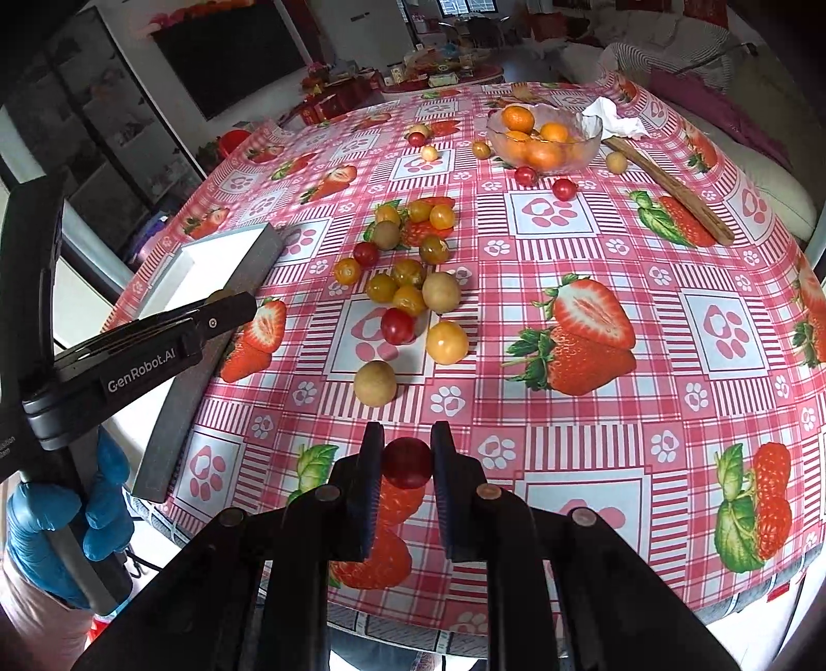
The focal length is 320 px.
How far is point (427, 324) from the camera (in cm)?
20.7
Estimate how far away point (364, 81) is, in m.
2.668
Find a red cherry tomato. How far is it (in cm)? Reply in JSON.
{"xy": [406, 457], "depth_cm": 10.9}
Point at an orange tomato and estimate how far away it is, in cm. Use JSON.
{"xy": [517, 117], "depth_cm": 25.3}
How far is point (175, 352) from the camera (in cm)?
9.7
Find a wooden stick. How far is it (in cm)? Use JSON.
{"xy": [646, 164], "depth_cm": 22.2}
